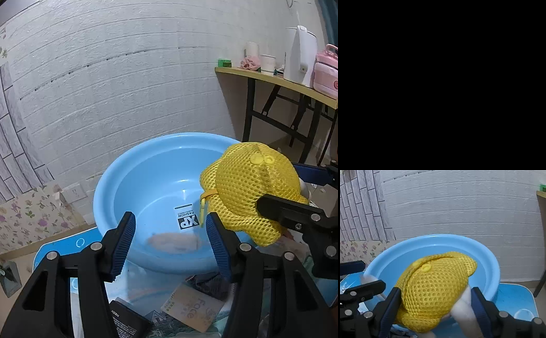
| depth at the surface at <502, 206> | 59.4 cm. |
| closer one (the surface at <530, 222>, the surface at <514, 277>) | The surface at <530, 222>. |
| the surface at <510, 225> or the surface at <421, 262> farther away | The surface at <510, 225>. |
| line length the surface at <421, 262> to the surface at <439, 283> | 2.7 cm. |
| farther target (the surface at <476, 285>, the surface at <439, 283>) | The surface at <476, 285>. |
